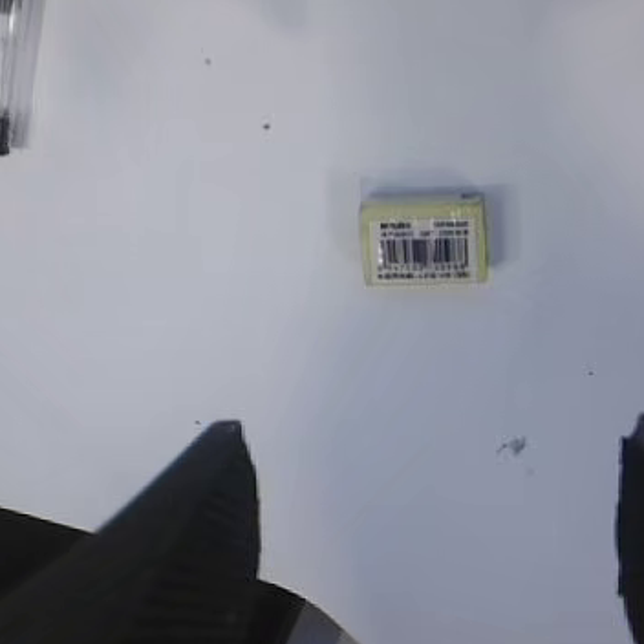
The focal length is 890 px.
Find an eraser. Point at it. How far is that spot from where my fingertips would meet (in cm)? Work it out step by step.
Where the fingertips would meet: at (430, 442), depth: about 12.1 cm
Eraser: at (427, 242), depth: about 22.9 cm
Ahead = object depth - fingertip depth = 22.9 - 12.1 = 10.8 cm
Right of the fingertips: about -0.2 cm
Down from the fingertips: about -2.8 cm
Straight-line distance = sqrt(ahead^2 + right^2 + down^2) = sqrt(10.8^2 + (-0.2)^2 + (-2.8)^2) = 11.2 cm
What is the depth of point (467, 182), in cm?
23.4
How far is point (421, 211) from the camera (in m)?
0.23
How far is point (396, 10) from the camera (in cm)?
22.1
